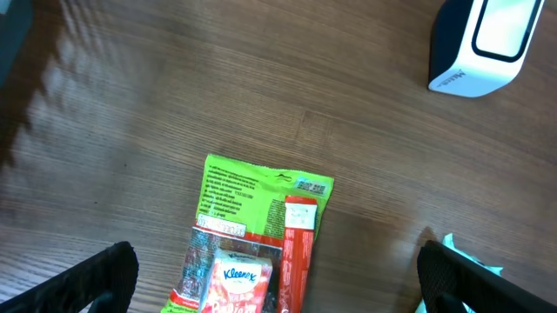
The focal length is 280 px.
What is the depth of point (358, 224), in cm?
33.3
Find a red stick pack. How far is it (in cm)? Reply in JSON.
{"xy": [297, 243], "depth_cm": 28.2}
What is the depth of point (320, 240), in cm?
32.2
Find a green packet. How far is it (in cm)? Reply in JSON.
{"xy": [246, 188], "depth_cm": 28.8}
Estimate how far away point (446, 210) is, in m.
0.362
